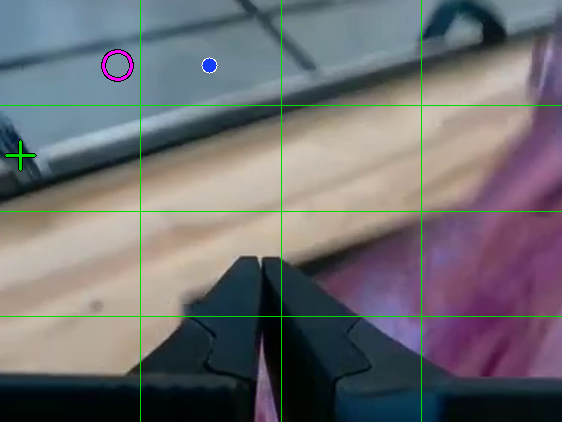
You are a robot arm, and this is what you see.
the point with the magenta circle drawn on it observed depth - 180.7 cm
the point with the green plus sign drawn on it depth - 36.0 cm
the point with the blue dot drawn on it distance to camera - 193.6 cm
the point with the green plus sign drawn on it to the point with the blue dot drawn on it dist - 167.0 cm
